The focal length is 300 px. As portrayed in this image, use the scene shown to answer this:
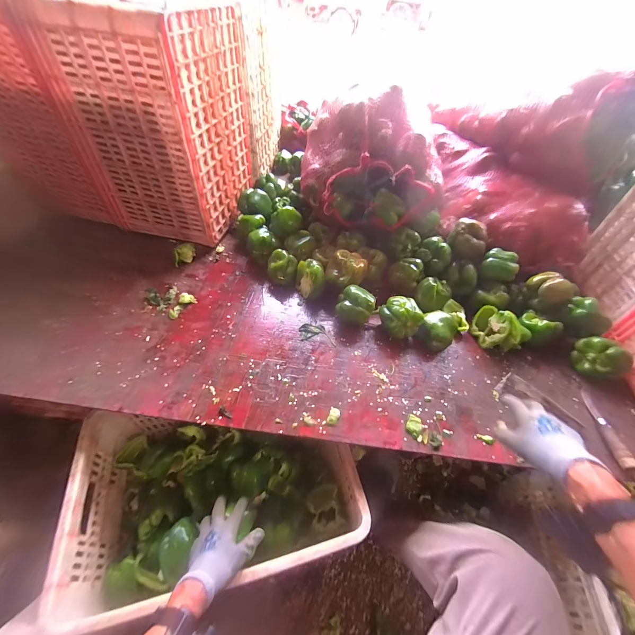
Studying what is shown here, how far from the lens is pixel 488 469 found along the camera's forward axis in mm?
840

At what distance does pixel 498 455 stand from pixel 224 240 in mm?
884

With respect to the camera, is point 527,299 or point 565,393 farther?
point 527,299

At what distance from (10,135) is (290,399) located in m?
1.105

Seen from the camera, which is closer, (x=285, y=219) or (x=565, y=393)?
(x=565, y=393)

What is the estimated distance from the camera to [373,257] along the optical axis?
775mm

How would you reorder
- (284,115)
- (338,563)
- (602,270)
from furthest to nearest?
(284,115)
(602,270)
(338,563)

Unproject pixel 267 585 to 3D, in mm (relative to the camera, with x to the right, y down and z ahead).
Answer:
(-115, 621, 689)

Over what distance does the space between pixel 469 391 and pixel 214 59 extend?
0.988 meters

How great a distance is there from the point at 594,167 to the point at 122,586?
4.589 feet

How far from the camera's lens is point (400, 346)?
0.698m

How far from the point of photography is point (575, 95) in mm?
729

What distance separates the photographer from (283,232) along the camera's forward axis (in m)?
0.833

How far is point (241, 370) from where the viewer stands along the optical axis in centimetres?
62.4

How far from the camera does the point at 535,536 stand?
637 mm

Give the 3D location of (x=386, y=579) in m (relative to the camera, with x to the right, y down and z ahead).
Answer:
(0.166, 0.626, 0.713)

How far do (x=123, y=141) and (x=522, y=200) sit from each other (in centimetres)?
107.4

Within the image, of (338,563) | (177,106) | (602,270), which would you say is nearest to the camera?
(177,106)

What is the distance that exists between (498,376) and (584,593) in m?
0.387

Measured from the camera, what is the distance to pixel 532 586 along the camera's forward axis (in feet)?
1.303

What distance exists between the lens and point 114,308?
2.384 ft

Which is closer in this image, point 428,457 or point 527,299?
point 527,299

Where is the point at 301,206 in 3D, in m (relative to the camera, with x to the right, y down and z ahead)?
(-0.052, -0.360, 0.965)
